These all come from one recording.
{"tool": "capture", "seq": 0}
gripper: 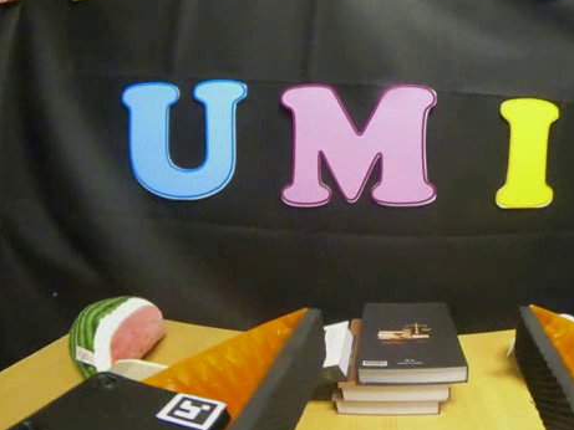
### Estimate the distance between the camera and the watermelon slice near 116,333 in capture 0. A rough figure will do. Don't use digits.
Seventy-one centimetres.

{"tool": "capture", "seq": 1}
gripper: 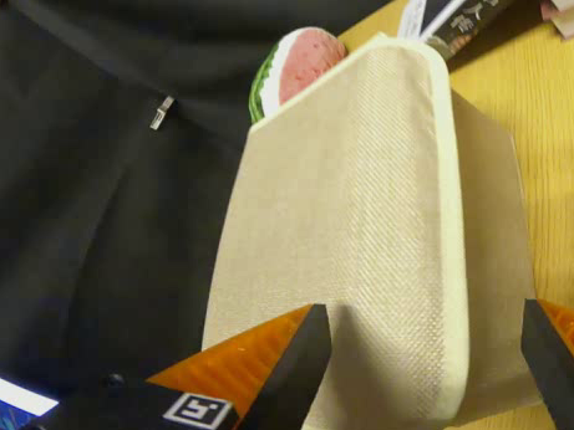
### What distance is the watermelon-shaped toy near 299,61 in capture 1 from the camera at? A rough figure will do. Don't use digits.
Sixty-three centimetres.

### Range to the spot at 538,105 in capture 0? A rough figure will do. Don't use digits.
Eighty-four centimetres.

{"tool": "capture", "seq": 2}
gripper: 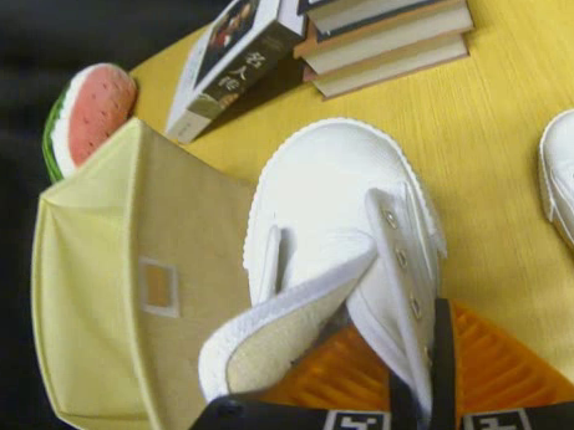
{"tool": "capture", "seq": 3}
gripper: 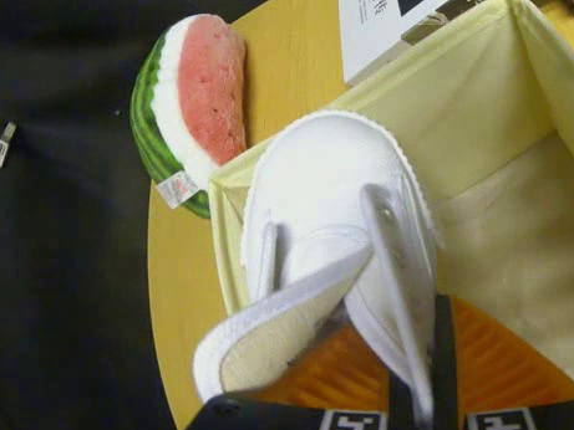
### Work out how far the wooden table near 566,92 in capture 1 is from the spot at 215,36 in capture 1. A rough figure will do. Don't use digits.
Eighty-eight centimetres.

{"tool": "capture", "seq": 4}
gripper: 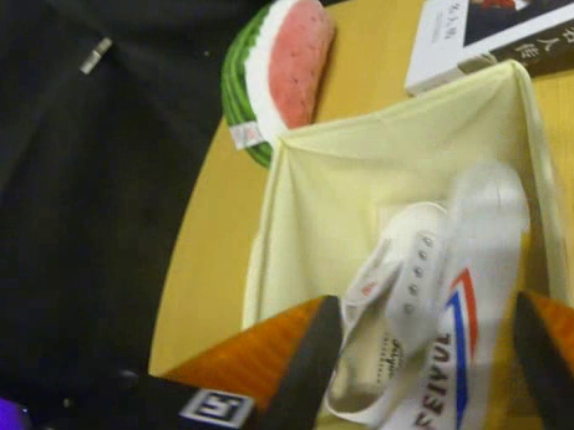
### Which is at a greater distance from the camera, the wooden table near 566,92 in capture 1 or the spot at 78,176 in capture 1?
The spot at 78,176 in capture 1.

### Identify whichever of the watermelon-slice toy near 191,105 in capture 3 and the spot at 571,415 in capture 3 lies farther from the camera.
The watermelon-slice toy near 191,105 in capture 3.

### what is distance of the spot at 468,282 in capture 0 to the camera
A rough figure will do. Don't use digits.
Ninety-four centimetres.

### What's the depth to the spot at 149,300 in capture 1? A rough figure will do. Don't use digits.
One hundred seven centimetres.

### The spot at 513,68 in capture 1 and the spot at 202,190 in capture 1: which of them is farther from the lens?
The spot at 202,190 in capture 1.

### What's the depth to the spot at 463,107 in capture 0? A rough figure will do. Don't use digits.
Eighty-seven centimetres.

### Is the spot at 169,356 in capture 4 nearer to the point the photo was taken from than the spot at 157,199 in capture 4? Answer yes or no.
Yes.

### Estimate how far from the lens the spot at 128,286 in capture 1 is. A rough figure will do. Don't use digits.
One hundred five centimetres.

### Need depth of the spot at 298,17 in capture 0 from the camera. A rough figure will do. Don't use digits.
Eighty-seven centimetres.

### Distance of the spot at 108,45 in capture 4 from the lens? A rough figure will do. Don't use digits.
Ninety-three centimetres.

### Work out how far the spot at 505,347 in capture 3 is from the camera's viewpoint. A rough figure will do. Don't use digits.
Ten centimetres.

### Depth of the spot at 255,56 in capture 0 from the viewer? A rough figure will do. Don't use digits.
Ninety centimetres.

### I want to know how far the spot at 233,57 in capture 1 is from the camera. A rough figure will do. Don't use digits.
One hundred centimetres.

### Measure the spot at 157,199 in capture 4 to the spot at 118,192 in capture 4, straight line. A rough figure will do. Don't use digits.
Twelve centimetres.

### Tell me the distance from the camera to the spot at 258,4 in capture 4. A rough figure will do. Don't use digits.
Seventy-eight centimetres.

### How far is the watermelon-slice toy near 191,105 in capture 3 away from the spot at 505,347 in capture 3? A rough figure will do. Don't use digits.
Forty-three centimetres.

